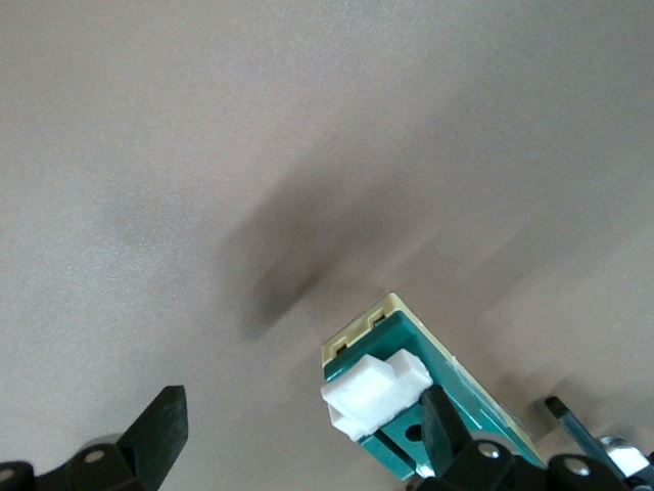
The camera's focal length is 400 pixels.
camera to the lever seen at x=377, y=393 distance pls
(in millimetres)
It's about 144 millimetres away.

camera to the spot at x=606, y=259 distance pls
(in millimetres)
It's about 178 millimetres away.

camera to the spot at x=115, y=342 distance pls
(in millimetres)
It's about 184 millimetres away.

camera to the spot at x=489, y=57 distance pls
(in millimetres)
It's about 149 millimetres away.

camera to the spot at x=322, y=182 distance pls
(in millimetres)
It's about 162 millimetres away.

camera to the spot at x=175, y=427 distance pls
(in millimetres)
It's about 139 millimetres away.

